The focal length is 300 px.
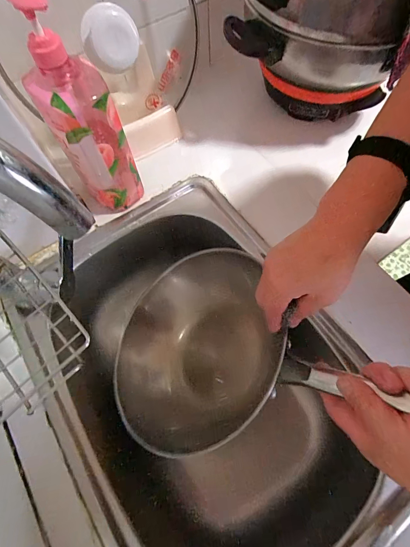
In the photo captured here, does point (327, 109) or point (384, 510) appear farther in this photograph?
point (327, 109)

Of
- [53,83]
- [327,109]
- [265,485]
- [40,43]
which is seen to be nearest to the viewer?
[40,43]

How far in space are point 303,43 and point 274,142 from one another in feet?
0.61

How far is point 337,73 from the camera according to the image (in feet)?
1.44

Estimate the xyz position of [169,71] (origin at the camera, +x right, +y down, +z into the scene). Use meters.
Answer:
(-0.060, -0.345, 0.489)

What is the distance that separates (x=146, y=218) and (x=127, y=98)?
0.24m

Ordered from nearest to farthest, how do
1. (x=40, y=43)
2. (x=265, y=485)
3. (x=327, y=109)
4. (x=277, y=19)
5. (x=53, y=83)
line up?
(x=40, y=43)
(x=53, y=83)
(x=277, y=19)
(x=265, y=485)
(x=327, y=109)

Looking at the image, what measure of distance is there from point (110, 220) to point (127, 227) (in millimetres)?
36

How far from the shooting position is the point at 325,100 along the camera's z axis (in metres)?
0.50

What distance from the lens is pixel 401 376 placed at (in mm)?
268

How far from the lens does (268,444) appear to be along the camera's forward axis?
1.704ft

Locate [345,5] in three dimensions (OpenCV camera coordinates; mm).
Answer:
(184, -354, 368)

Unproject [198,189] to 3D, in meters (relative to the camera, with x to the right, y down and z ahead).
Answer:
(-0.011, -0.152, 0.522)

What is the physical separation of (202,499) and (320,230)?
0.43 metres

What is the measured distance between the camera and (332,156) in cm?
53.9

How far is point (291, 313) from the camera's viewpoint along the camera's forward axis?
0.35 m

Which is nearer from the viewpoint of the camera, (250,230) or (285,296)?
(285,296)

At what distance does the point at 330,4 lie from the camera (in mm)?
366

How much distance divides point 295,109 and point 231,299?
386 millimetres

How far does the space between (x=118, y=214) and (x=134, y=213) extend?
1.15 inches

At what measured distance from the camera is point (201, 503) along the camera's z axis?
0.47 meters

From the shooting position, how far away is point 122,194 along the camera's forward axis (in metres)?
0.48

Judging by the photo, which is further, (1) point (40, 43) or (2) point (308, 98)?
(2) point (308, 98)
